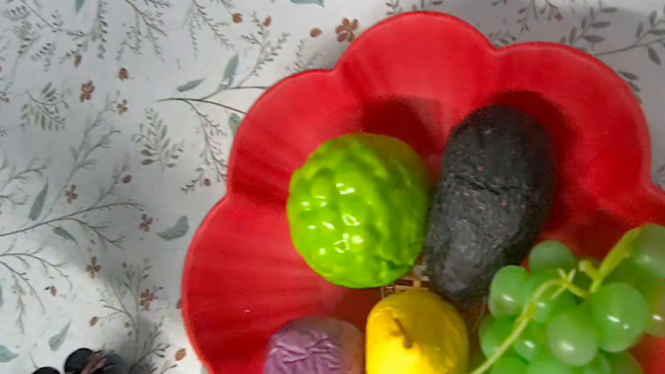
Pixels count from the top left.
With pixel rows counted downward from the top edge, which has the larger row number, the avocado or the yellow fruit @ (415, 334)?

the yellow fruit

In 'from the camera, the avocado is on the ___ of the green bumpy fruit @ (360, 189)', which option is incorrect, left or right?

left

If this photo were flipped upside down, would the green bumpy fruit @ (360, 189) appear above the yellow fruit @ (415, 334)?

no

Of the two upright gridlines in a rule-of-thirds overlay, which one, left or right, is more distant from the avocado?

left

